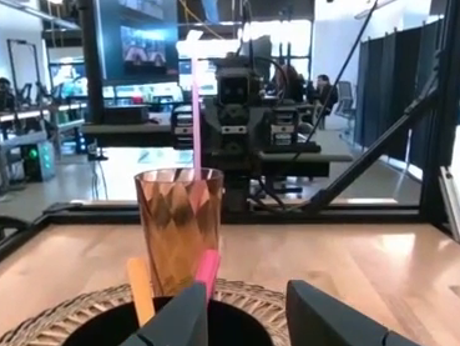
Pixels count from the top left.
**Question:** How far would the fingers have to move in a straight line to touch the black bowl at (x=241, y=342) (cm)?
**Answer:** 24.3 cm.

